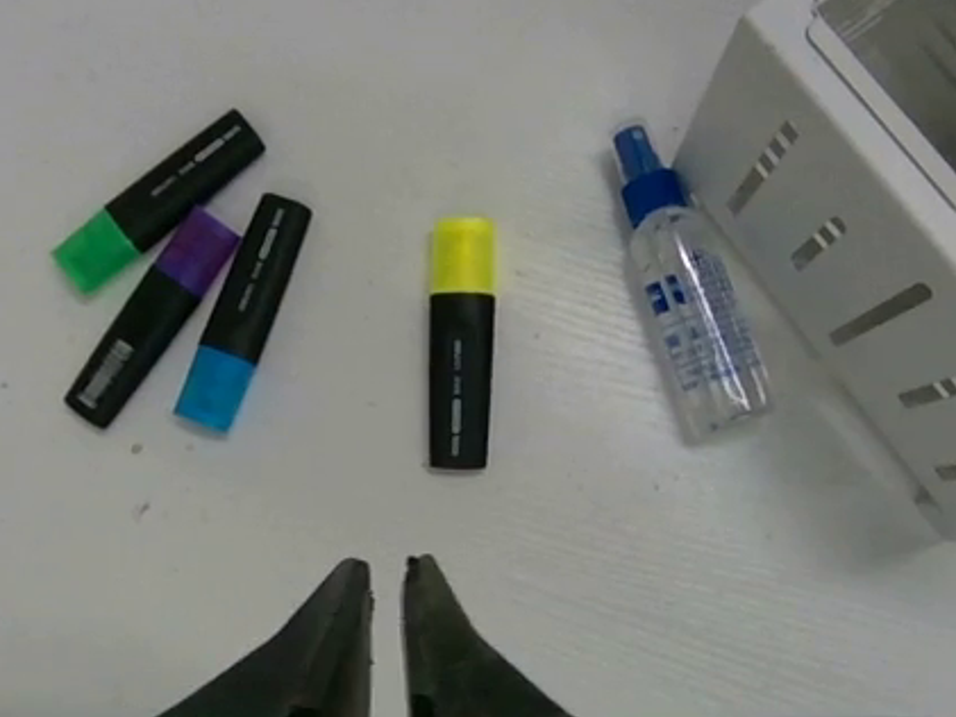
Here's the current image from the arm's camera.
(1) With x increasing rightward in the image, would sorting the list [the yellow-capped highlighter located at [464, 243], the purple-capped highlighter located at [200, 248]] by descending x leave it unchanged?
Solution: yes
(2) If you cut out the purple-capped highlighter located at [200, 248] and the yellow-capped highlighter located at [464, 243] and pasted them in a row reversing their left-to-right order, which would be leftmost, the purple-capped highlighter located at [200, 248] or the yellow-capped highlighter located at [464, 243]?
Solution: the yellow-capped highlighter
